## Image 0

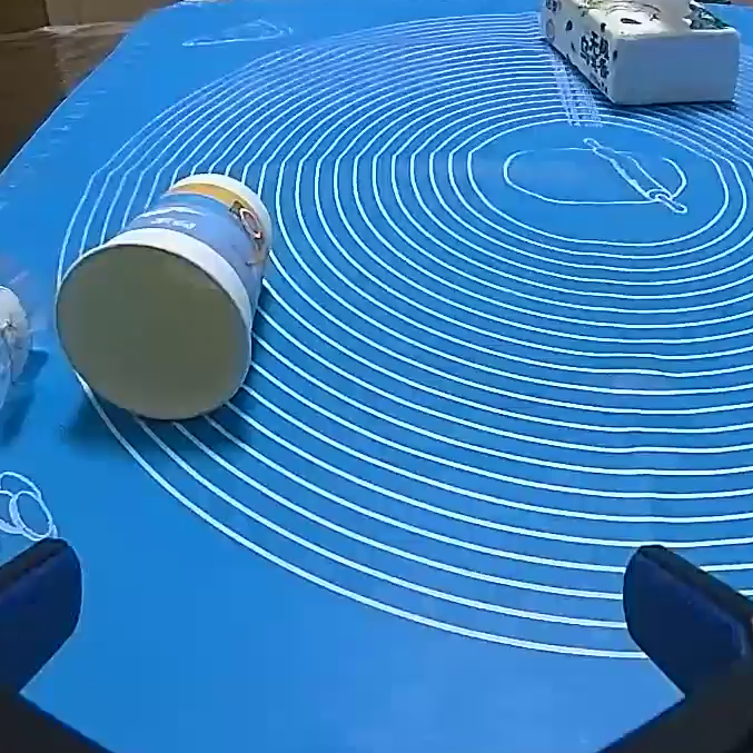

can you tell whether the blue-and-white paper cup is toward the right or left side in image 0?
left
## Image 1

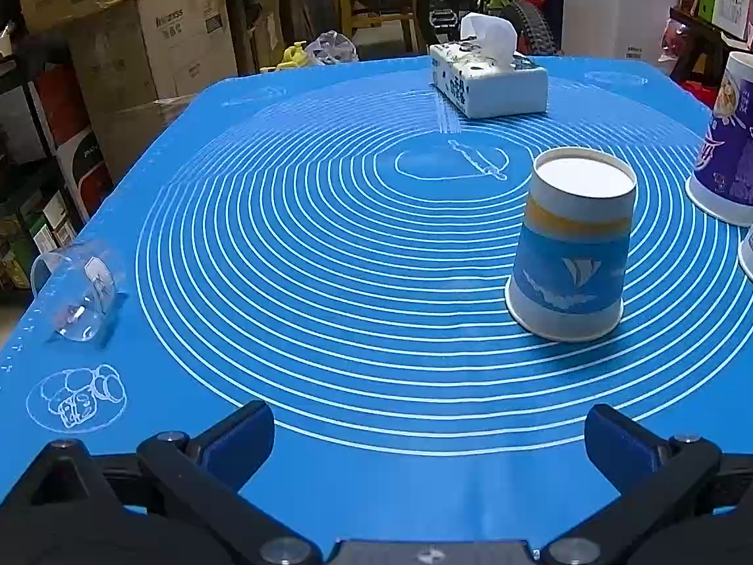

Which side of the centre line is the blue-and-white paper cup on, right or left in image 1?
right
